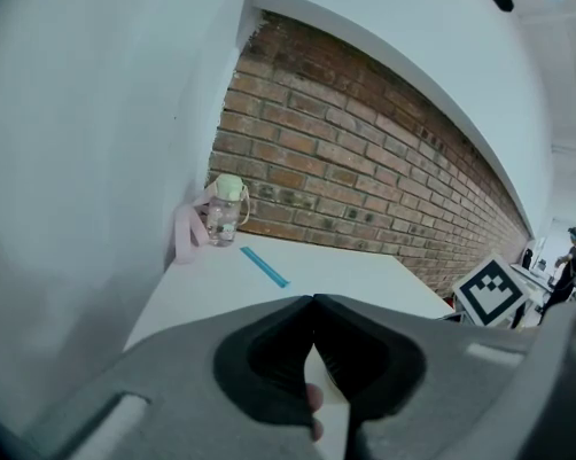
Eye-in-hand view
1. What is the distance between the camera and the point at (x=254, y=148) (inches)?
18.8 inches
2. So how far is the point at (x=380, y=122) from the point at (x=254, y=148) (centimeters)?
44.3 centimeters
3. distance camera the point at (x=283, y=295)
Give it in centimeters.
37.0 centimeters
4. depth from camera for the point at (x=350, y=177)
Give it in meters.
0.554 meters
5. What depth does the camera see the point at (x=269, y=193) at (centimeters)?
53.8 centimeters
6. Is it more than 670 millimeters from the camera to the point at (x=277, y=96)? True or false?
false
